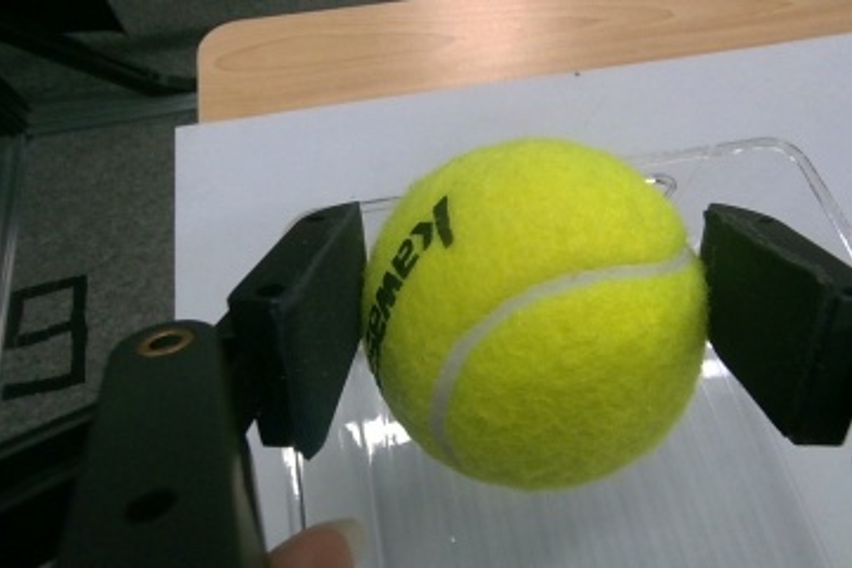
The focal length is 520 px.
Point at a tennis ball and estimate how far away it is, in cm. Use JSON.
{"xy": [536, 308], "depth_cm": 6.6}
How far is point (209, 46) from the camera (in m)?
0.302
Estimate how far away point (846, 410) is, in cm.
7.9
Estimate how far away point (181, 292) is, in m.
0.212
